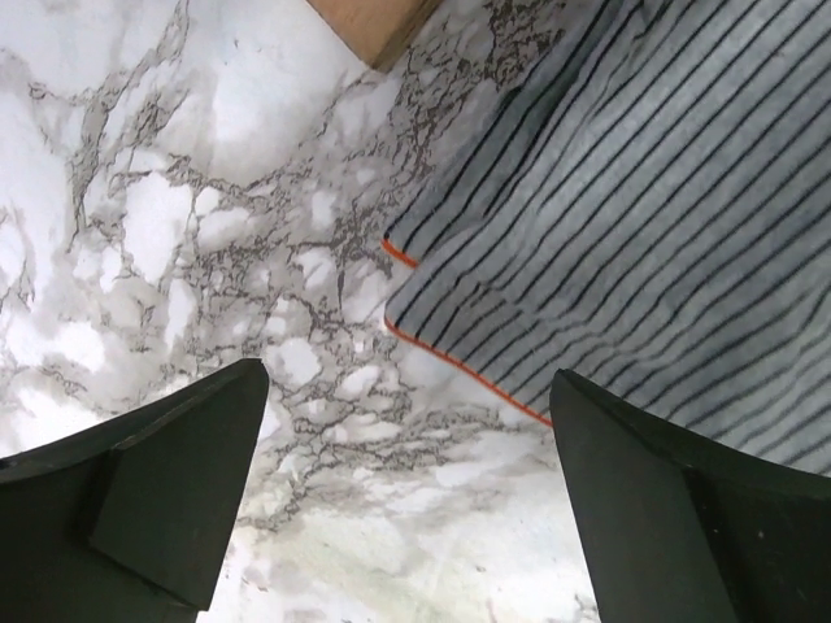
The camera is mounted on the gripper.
Compared with the fingertips, the orange-trimmed hem at x=451, y=360 sits off to the side by 19 mm right.
Straight-line range from the fingertips to the striped underwear: 84 mm.
Looking down the gripper's axis, the fingertips are behind the orange-trimmed hem at x=451, y=360 by 30 mm.
